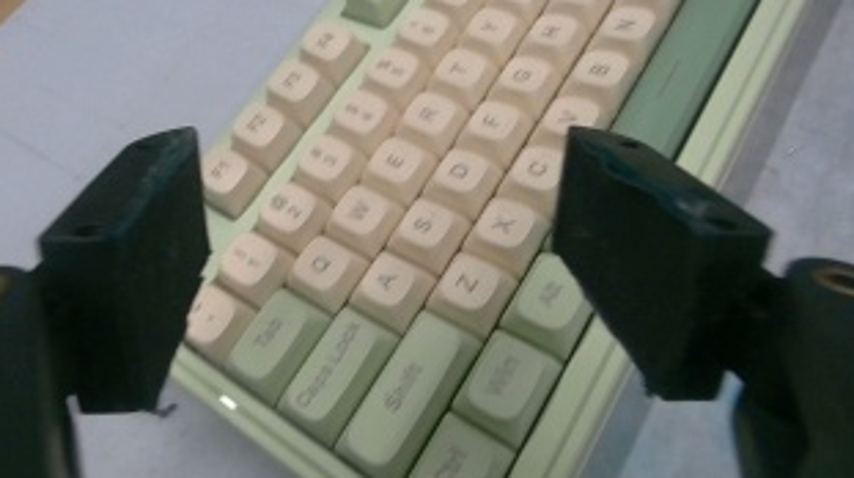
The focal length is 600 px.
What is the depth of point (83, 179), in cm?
26.0
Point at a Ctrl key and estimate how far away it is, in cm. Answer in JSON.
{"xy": [459, 473], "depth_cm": 12.9}
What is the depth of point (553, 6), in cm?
19.1
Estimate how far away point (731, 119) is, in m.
0.162
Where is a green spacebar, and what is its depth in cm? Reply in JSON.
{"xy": [674, 89], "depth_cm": 16.2}
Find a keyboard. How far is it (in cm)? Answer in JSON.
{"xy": [558, 4], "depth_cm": 19.0}
